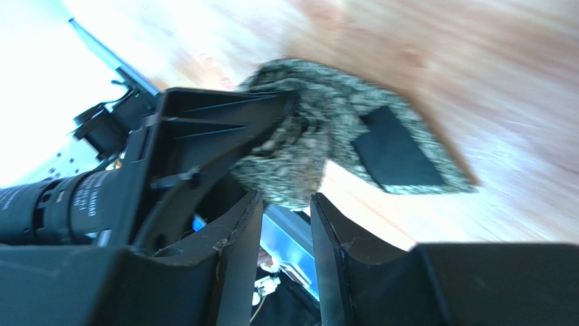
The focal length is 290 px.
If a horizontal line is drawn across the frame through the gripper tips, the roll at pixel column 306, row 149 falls above it.
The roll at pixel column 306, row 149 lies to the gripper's right.
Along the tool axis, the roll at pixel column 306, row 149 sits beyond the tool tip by 0.032 m.
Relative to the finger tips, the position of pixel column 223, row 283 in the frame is lower.
